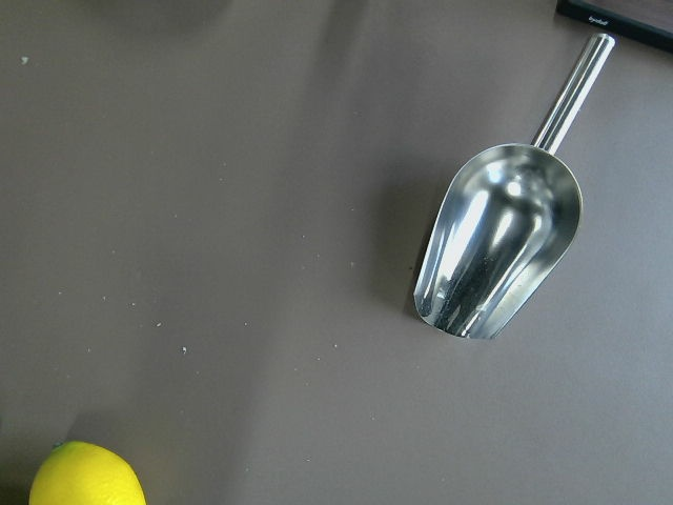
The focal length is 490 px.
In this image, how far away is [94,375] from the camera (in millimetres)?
360

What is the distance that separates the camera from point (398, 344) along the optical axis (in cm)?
37.3

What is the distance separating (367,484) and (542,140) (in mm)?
282

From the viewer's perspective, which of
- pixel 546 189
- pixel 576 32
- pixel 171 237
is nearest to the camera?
pixel 546 189

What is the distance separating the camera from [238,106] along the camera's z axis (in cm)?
38.1

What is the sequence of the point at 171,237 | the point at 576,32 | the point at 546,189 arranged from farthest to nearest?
the point at 576,32
the point at 171,237
the point at 546,189

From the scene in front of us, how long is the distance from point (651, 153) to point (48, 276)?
482 millimetres

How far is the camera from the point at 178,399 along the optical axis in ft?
1.188

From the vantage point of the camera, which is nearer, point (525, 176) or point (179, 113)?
point (525, 176)

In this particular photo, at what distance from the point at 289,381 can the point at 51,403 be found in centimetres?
17.6

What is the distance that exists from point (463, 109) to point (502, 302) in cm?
15.6

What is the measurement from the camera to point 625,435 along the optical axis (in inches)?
14.76

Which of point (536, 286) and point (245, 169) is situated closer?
point (536, 286)

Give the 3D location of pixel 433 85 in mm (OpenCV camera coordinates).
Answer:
(77, -132, 390)

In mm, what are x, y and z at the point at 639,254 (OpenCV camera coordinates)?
(241, 3, 386)

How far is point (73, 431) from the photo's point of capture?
35.7cm

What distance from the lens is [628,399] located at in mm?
377

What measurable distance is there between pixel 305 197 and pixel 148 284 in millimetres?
136

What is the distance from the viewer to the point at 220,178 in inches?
14.80

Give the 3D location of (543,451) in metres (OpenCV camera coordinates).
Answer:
(0.157, 0.154, 0.371)

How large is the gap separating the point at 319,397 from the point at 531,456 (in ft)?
0.553

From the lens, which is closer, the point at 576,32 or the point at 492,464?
the point at 492,464

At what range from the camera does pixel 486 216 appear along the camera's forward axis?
362 millimetres
